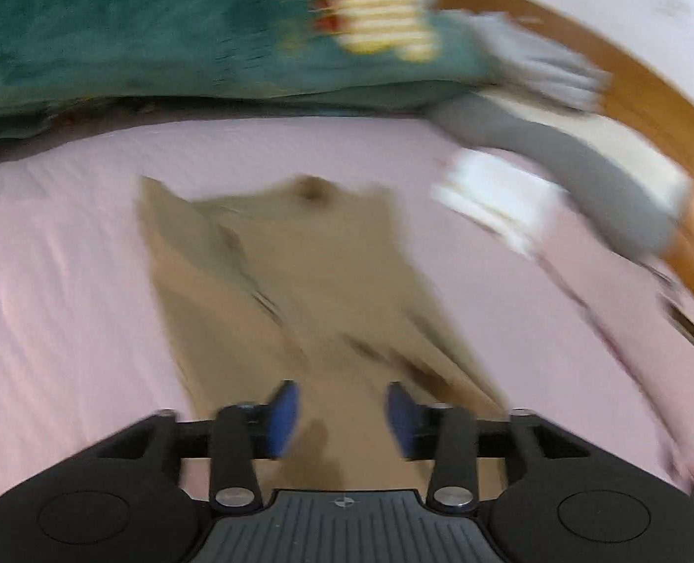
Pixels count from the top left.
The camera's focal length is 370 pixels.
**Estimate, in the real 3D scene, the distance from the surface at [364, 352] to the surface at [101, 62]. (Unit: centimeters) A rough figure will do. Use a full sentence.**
The actual distance between the surface at [364, 352] and the surface at [101, 62] is close to 40 centimetres.

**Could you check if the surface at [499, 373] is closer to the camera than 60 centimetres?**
yes

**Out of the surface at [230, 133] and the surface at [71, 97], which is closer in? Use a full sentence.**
When the surface at [230, 133] and the surface at [71, 97] are compared by distance to the camera, the closer is the surface at [71, 97].

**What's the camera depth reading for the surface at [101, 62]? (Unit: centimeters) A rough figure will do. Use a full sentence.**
The picture puts the surface at [101, 62] at a depth of 28 centimetres.

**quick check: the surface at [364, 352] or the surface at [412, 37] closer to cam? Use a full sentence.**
The nearer to the camera, of the surface at [364, 352] and the surface at [412, 37], is the surface at [364, 352].

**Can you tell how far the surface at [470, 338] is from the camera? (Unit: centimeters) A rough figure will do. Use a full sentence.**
The distance between the lens and the surface at [470, 338] is 35 centimetres.

